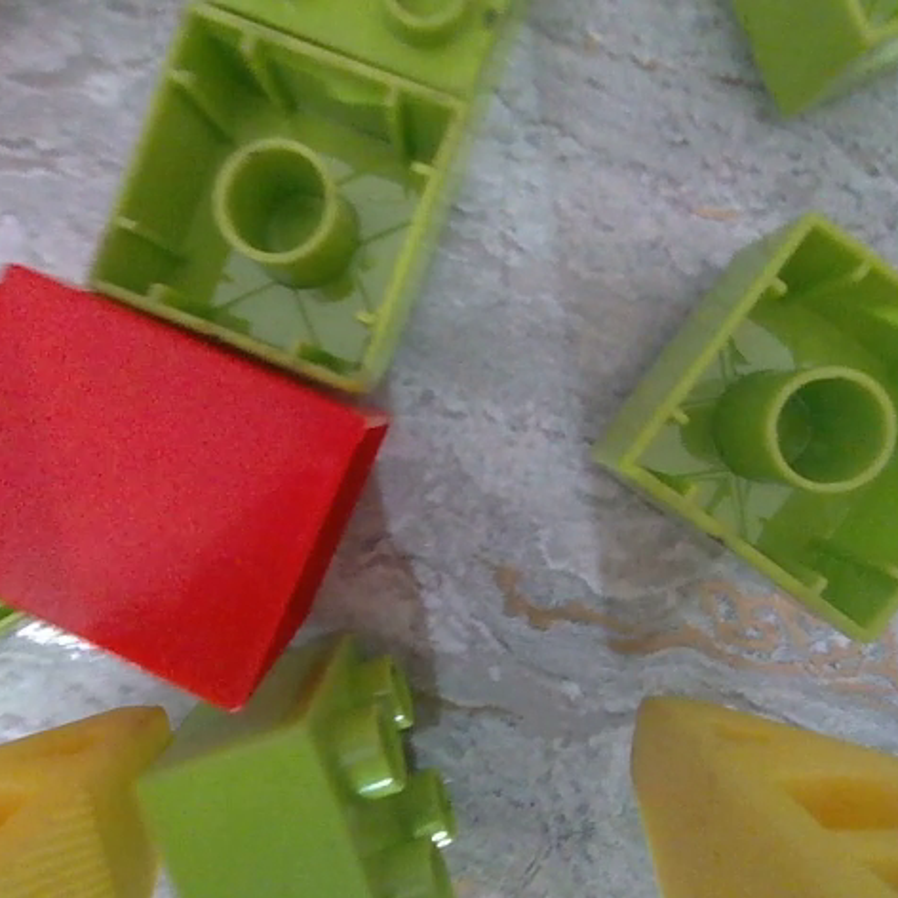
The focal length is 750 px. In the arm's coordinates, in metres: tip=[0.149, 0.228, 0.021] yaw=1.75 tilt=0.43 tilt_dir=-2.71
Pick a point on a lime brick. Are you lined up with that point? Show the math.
Lime brick: pixel (290, 809)
Spot straight below the gripper: (404, 738)
Gap right in the picture ≈ -0.008 m
Gap up in the picture ≈ 0.003 m
Picture right, in the arm's axes = (cos(yaw), sin(yaw)) = (cos(1.75), sin(1.75)) = (-0.178, 0.984)
Picture up, in the arm's axes = (-sin(yaw), cos(yaw)) = (-0.984, -0.178)
Move = gap right * picture right + gap up * picture up = -0.008 * (-0.178, 0.984) + 0.003 * (-0.984, -0.178) = (-0.002, -0.008) m
Goal = tip + move = (0.149, 0.228) + (-0.002, -0.008) = (0.147, 0.220) m
Length of the move = sqrt((-0.002)^2 + (-0.008)^2) = 0.008 m
Lined up (within 0.02 m)? 0.008 < 0.02, so yes
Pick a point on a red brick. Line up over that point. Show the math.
Red brick: pixel (137, 476)
Spot straight below the gripper: (404, 738)
Gap right in the picture ≈ -0.022 m
Gap up in the picture ≈ 0.035 m
Picture right, in the arm's axes = (cos(yaw), sin(yaw)) = (cos(1.75), sin(1.75)) = (-0.178, 0.984)
Picture up, in the arm's axes = (-sin(yaw), cos(yaw)) = (-0.984, -0.178)
Move = gap right * picture right + gap up * picture up = -0.022 * (-0.178, 0.984) + 0.035 * (-0.984, -0.178) = (-0.031, -0.028) m
Goal = tip + move = (0.149, 0.228) + (-0.031, -0.028) = (0.118, 0.200) m
Length of the move = sqrt((-0.031)^2 + (-0.028)^2) = 0.042 m
Lined up before moving (within 0.02 m)? 0.042 >= 0.02, so no
